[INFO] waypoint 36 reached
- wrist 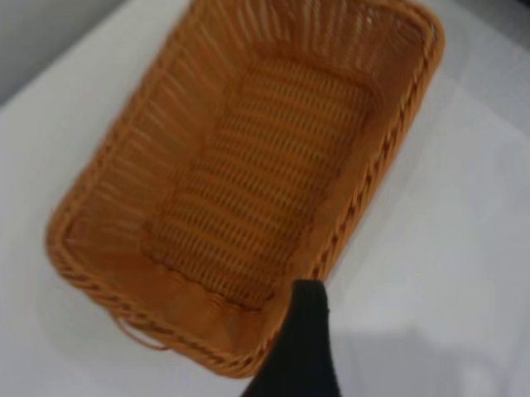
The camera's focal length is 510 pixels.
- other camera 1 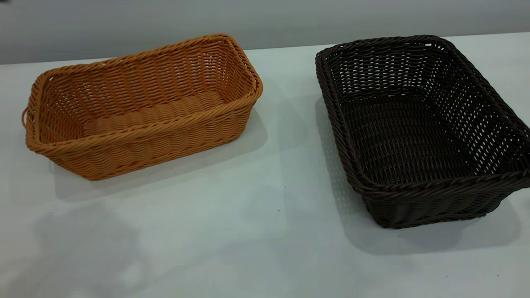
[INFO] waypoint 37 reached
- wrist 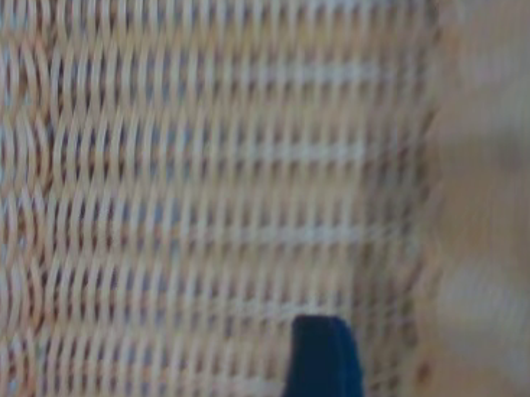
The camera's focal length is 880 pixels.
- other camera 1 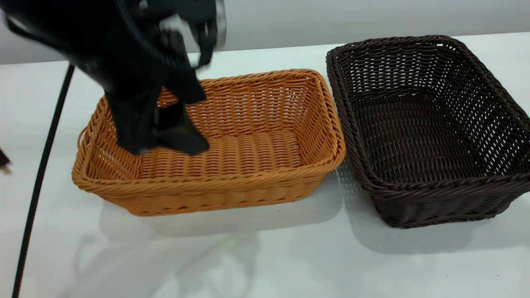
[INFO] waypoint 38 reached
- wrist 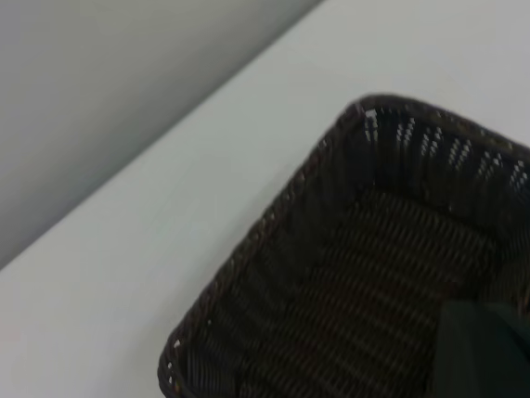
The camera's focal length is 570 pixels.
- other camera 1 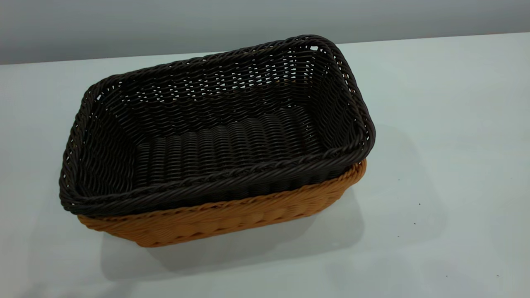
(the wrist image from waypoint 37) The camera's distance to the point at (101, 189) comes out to 29.1 centimeters.
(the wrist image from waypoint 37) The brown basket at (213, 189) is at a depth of 28.6 centimeters.
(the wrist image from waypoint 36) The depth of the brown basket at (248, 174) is 44.4 centimeters.
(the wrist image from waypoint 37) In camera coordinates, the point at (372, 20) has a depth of 27.7 centimeters.
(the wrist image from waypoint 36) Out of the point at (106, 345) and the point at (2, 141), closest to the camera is the point at (106, 345).
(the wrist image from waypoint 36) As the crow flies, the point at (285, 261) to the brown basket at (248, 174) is 8.4 centimeters.
